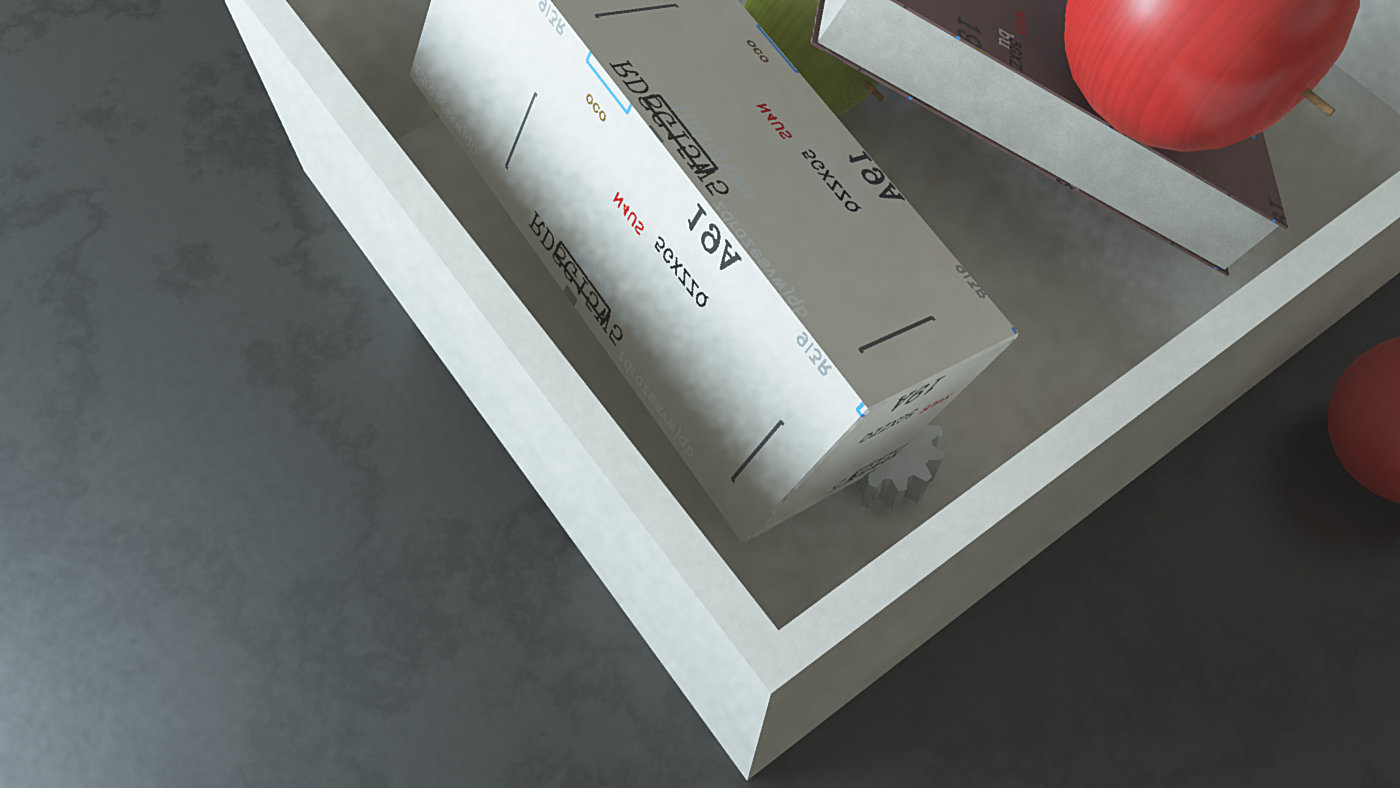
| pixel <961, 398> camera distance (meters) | 0.429 |
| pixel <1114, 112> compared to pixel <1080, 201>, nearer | pixel <1114, 112> |
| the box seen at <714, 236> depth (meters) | 0.318 |
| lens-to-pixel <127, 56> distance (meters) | 0.506 |
